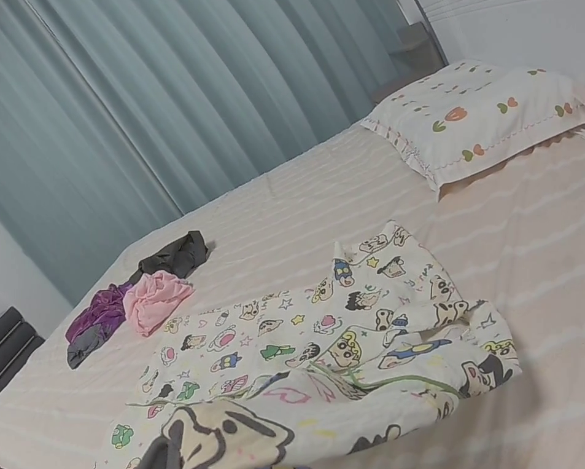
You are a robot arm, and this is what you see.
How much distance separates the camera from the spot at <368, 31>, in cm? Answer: about 156.4 cm
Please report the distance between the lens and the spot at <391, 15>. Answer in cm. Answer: about 151.4 cm
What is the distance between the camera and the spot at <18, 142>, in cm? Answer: about 171.7 cm
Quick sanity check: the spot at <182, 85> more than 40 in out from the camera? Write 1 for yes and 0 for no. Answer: 1
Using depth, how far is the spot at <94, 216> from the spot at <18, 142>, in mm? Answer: about 848 mm
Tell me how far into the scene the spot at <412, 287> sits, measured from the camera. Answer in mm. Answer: about 453 mm
